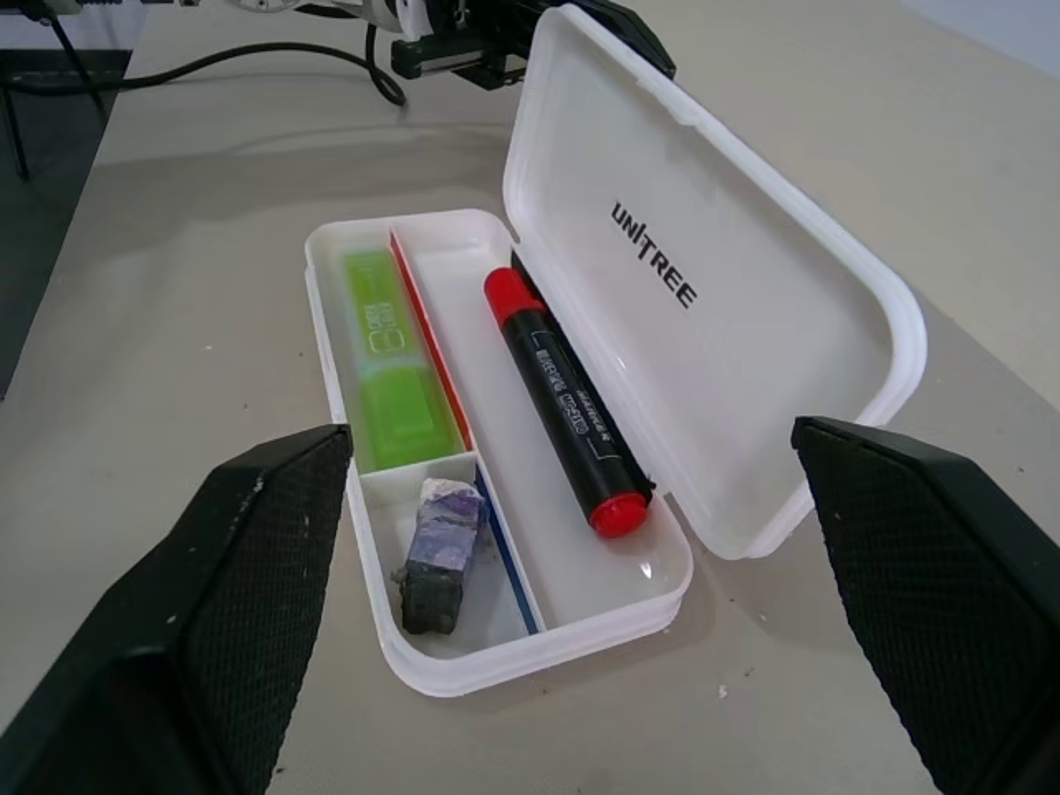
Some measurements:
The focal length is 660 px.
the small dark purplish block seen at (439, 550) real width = 0.017 meters
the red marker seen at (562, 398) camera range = 0.219 meters
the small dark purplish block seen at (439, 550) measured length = 0.043 meters
